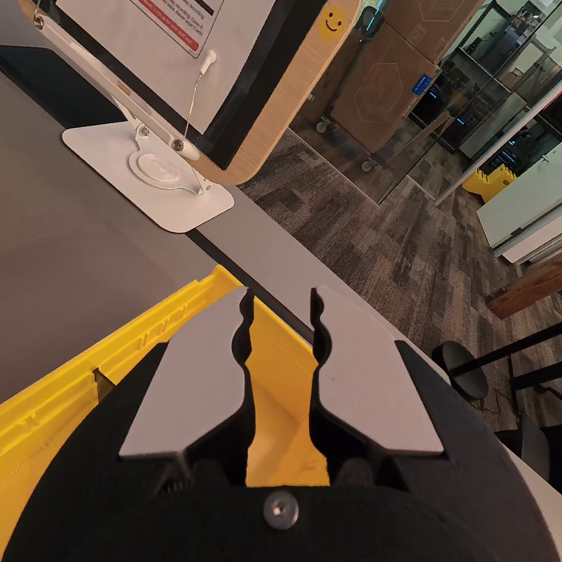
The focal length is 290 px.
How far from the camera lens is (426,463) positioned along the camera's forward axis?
57mm

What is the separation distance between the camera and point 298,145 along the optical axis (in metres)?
2.658

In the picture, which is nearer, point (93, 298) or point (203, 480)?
point (203, 480)

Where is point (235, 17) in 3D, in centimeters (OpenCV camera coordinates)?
(-4.1, -24.4, 30.2)

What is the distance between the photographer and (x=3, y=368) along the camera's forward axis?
257 millimetres

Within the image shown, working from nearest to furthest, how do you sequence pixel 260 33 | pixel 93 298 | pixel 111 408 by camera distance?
pixel 111 408, pixel 260 33, pixel 93 298

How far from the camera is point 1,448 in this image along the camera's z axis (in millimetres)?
185

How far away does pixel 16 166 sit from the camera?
0.387 m

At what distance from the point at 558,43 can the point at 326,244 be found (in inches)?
188.11

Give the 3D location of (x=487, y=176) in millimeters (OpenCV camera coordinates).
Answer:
(3356, -1634, 4816)

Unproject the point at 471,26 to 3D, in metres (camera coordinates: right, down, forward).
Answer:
(2.857, -3.703, 4.650)

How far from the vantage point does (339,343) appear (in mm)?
92

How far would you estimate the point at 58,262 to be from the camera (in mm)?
337

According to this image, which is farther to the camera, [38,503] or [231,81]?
[231,81]

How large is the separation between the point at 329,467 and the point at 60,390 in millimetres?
215

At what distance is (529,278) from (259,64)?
2.895 m

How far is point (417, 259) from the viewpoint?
2465 millimetres

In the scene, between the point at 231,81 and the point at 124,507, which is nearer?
the point at 124,507

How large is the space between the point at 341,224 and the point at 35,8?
1.981 meters

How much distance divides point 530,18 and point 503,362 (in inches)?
192.72

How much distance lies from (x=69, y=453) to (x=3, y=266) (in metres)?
0.347

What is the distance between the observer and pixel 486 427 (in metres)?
0.064

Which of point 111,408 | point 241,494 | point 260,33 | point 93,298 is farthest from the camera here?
point 93,298
